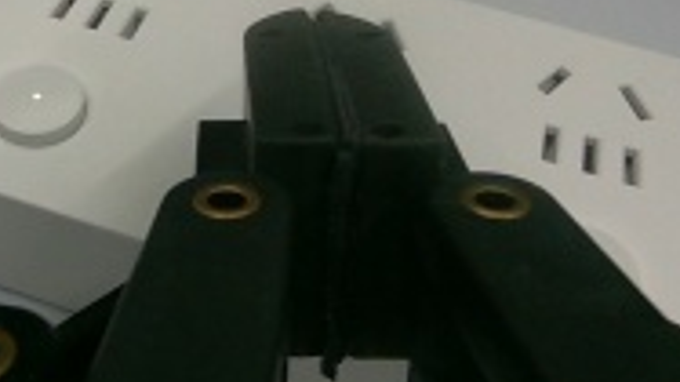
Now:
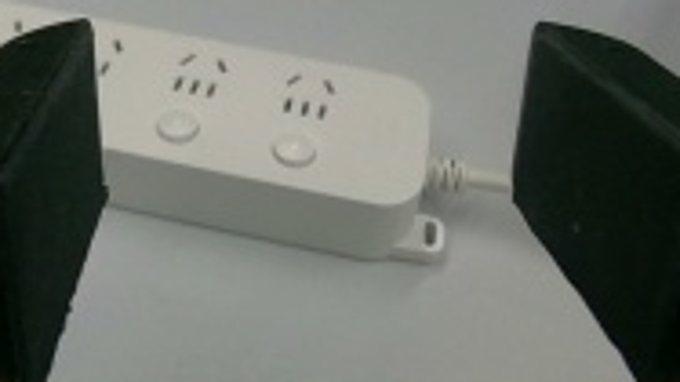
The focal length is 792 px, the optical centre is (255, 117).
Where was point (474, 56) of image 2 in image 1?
out of view
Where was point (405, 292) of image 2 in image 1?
out of view
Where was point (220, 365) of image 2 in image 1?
out of view
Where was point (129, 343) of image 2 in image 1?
out of view
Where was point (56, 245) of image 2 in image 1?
on the gripper
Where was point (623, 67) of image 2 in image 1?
on the gripper
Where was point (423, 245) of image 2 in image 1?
out of view
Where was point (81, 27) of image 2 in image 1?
on the gripper
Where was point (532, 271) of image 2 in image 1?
out of view
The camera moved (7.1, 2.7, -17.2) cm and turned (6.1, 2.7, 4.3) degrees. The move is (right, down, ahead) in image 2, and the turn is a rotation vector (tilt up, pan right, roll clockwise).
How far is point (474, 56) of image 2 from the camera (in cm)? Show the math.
Match in image 1: out of view, so can't triangulate
Depth ≈ 36.6 cm
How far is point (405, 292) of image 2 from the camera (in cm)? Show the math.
Match in image 1: out of view, so can't triangulate
Depth ≈ 27.6 cm
